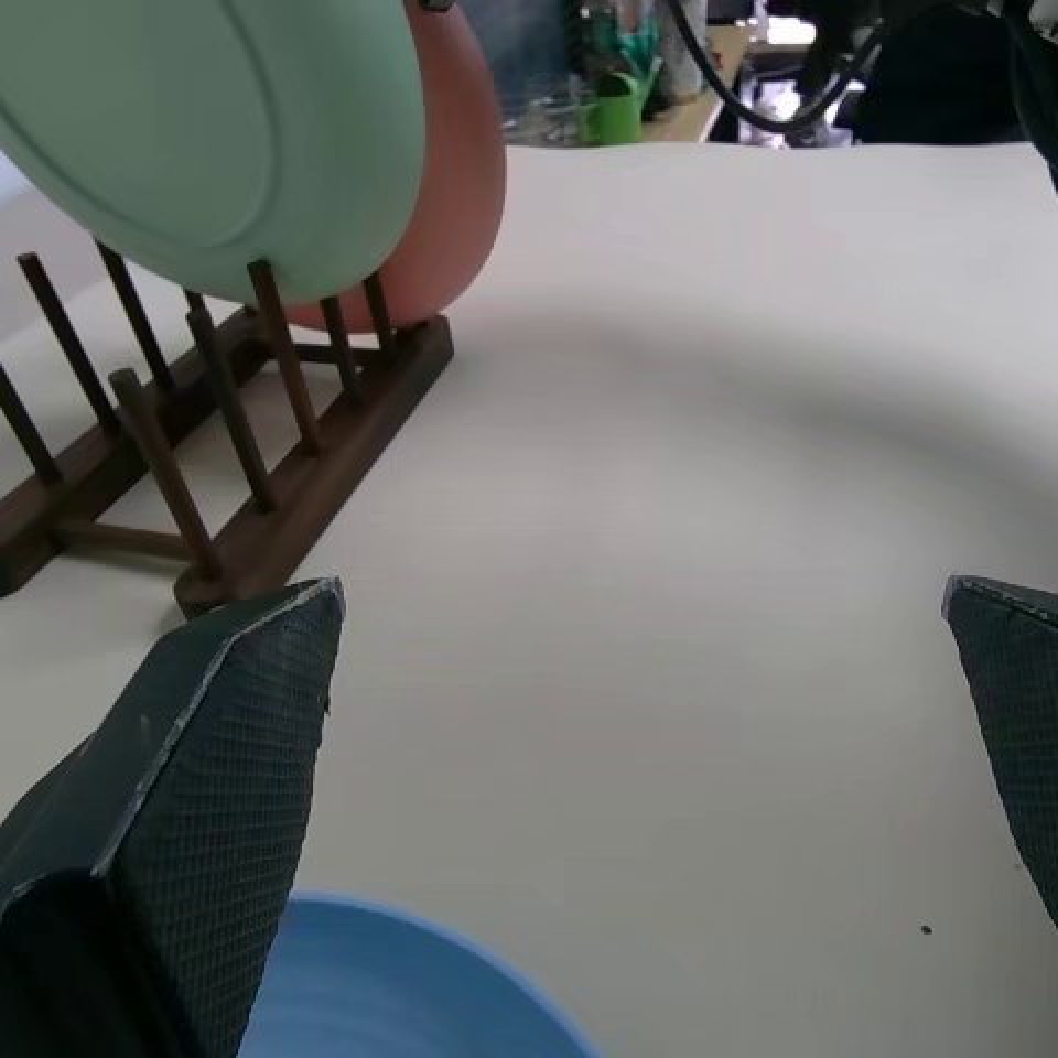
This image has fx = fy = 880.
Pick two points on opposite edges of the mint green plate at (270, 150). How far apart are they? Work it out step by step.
Actual span ≈ 14.8 cm
Edge pixels: (5, 150), (424, 150)
Apparent span = 424 - 5 = 419 px
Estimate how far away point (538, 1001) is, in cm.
17.1
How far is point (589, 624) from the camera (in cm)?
28.8
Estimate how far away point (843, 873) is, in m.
0.213
